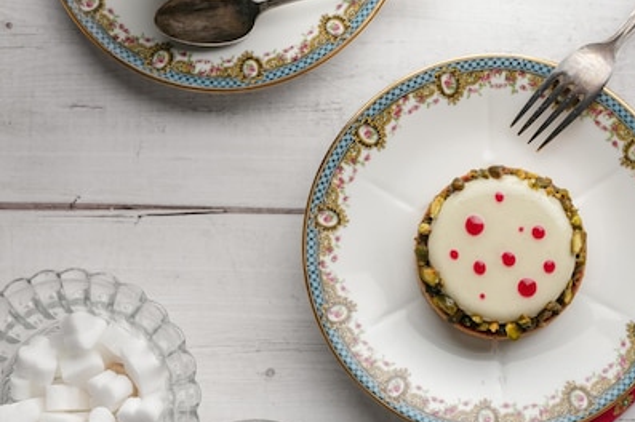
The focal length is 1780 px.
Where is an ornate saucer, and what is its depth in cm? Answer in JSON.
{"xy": [386, 267], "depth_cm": 76.7}
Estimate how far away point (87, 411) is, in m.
0.734
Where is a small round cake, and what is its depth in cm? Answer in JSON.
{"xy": [501, 251], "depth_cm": 75.4}
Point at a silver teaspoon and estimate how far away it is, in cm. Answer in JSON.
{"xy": [247, 10], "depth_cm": 75.3}
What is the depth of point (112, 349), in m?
0.741
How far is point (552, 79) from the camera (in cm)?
75.4
